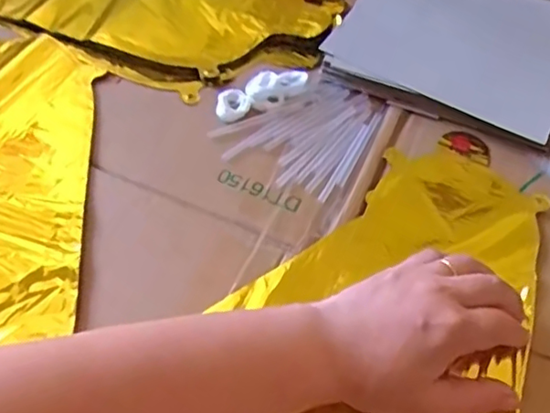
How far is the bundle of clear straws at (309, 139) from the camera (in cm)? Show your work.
Endpoints: (220, 127), (341, 188)
Physical size ≈ 10.6 cm
Size in pixels = sqrt((341 - 220)^2 + (188 - 127)^2) = 136 px
Focal length ≈ 600 px
Distance from the camera = focal length * physical size / size in pixels = 600 * 10.6 / 136 = 46.8 cm
